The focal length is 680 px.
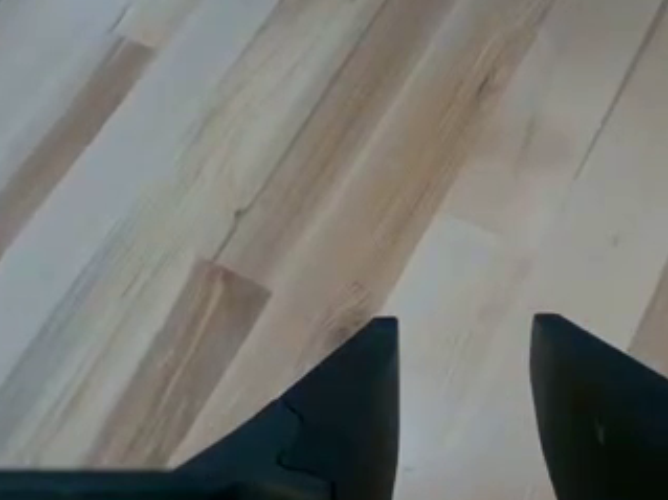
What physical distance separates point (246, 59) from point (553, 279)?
7.35 inches

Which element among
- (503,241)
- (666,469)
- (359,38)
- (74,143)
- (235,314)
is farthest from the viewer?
(74,143)

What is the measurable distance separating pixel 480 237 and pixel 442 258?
0.055 feet

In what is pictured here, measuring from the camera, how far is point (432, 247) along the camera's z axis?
0.872 feet

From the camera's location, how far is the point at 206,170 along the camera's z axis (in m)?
0.32

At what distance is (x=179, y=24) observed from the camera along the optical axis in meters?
0.36

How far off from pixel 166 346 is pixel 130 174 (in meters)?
0.09

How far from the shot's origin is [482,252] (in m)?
0.26

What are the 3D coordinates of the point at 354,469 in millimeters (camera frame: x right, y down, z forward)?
(2, 21, 64)

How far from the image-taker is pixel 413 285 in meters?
0.26

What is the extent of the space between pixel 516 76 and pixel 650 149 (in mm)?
67

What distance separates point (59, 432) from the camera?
0.922ft

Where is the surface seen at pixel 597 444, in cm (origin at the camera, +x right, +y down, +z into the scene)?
(3.1, 2.3, 7.7)

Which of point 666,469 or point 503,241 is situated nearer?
point 666,469

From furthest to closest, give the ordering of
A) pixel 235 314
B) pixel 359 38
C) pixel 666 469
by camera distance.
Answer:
pixel 359 38, pixel 235 314, pixel 666 469

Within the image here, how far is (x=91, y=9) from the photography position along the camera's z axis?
0.39m

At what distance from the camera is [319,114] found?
310mm

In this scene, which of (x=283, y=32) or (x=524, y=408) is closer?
(x=524, y=408)

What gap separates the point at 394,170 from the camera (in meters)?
0.28

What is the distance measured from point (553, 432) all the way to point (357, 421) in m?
0.04

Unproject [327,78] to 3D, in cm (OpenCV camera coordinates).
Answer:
(-0.2, -8.0, 31.7)

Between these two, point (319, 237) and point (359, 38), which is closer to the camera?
point (319, 237)

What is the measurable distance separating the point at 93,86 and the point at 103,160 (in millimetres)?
49
